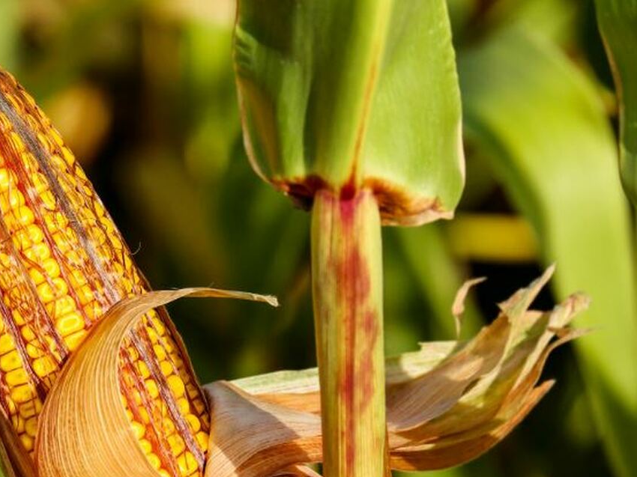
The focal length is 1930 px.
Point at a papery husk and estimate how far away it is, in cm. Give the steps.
Pixel: (456, 382)
Edge pixels: (254, 396), (582, 333)
Span in pixels = sqrt((582 - 254)^2 + (396 - 333)^2) = 334 px
True span: about 11.4 cm
Depth = focal length * true span / span in pixels = 1930 * 11.4 / 334 = 65.9 cm
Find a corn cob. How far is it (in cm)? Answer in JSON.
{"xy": [36, 262], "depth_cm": 62.4}
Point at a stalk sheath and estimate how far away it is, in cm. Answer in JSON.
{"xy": [351, 360], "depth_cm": 57.5}
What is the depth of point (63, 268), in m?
0.626
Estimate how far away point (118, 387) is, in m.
0.612
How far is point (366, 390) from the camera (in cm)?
57.7
